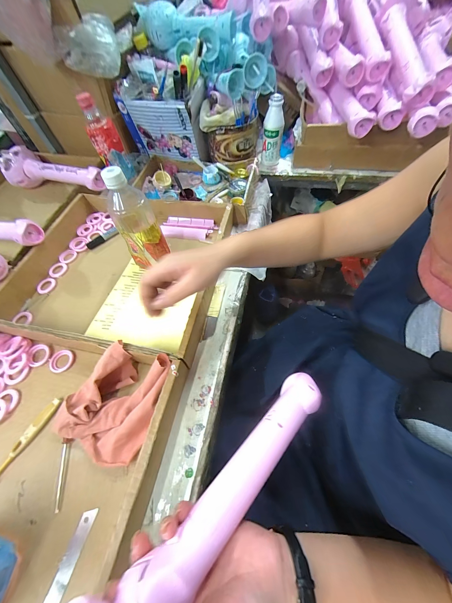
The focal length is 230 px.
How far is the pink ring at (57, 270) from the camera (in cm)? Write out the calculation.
Edges: (50, 277), (65, 264)
Actual span ≈ 4.2 cm
Span in the image = sqrt((65 - 50)^2 + (277 - 264)^2) = 20 px
Distance from the camera = focal length * actual span / span in the image = 230 * 4.2 / 20 = 48.3 cm
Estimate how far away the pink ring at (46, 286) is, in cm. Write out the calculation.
Edges: (54, 278), (38, 294)
Actual span ≈ 4.4 cm
Span in the image = sqrt((54 - 38)^2 + (294 - 278)^2) = 23 px
Distance from the camera = focal length * actual span / span in the image = 230 * 4.4 / 23 = 44.0 cm
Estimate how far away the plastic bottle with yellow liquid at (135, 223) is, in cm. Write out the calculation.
Edges: (106, 166), (155, 262)
Actual span ≈ 18.8 cm
Span in the image = sqrt((155 - 106)^2 + (262 - 166)^2) = 108 px
Distance from the camera = focal length * actual span / span in the image = 230 * 18.8 / 108 = 40.0 cm
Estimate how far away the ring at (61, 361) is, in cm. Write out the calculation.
Edges: (48, 361), (74, 361)
Actual span ≈ 4.2 cm
Span in the image = 74 - 48 = 26 px
Distance from the camera = focal length * actual span / span in the image = 230 * 4.2 / 26 = 37.2 cm
